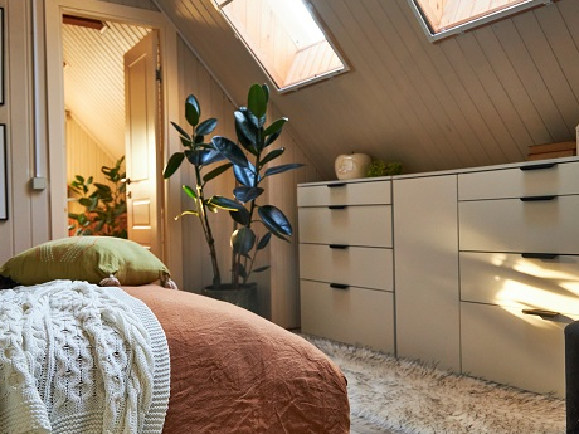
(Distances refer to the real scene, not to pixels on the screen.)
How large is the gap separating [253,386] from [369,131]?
7.44ft

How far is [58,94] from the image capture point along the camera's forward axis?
336cm

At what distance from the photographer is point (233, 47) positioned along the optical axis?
11.6 feet

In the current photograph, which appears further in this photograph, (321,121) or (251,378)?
(321,121)

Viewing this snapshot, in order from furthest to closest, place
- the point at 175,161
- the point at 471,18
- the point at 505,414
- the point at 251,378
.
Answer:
the point at 175,161 > the point at 471,18 > the point at 505,414 > the point at 251,378

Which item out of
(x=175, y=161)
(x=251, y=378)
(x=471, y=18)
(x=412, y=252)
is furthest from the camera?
(x=175, y=161)

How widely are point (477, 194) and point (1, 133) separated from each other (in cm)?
250

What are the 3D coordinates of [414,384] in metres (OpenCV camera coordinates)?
(0.54, 0.72, 2.46)

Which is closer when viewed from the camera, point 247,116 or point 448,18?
point 448,18

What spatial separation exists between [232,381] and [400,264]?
1.80 m

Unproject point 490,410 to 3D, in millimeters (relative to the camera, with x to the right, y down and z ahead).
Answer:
(742, 717, 2094)

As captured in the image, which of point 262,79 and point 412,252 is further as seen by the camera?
point 262,79

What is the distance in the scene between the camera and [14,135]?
3211 mm

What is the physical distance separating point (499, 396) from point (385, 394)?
1.47 feet

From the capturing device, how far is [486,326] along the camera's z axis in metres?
2.51

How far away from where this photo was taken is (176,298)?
1.57m

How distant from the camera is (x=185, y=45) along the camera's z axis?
3.84 meters

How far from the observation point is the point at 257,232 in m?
3.87

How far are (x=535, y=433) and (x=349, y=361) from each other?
1127 millimetres

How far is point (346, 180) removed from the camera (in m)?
3.26

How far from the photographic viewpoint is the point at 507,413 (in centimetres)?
206

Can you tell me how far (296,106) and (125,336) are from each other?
2.60m

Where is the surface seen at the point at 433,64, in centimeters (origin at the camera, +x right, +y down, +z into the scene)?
(68, -71, 270)
